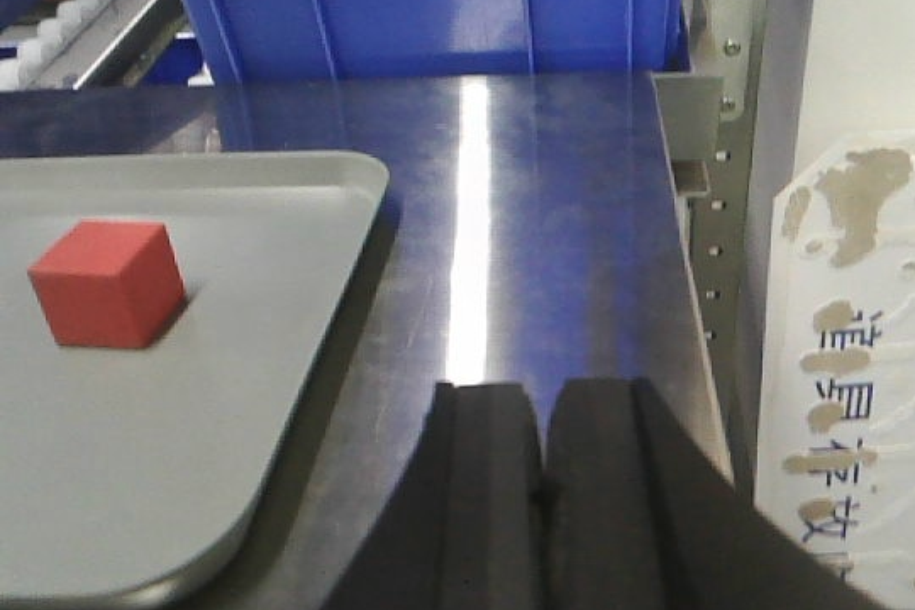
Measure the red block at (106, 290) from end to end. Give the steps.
Real size ≈ 4.8 cm
Endpoints: (106, 221), (106, 346)
Size in the image = 346 − 221 = 125 px
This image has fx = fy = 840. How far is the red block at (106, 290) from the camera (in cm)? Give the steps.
Distance = focal length × real size ÷ size in the image = 840 × 4.8 ÷ 125 = 32.3 cm
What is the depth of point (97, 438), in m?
0.295
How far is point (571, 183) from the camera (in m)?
0.428
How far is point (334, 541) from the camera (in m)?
0.252
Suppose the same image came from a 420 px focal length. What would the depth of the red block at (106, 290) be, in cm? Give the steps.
Distance = focal length × real size ÷ size in the image = 420 × 4.8 ÷ 125 = 16.1 cm
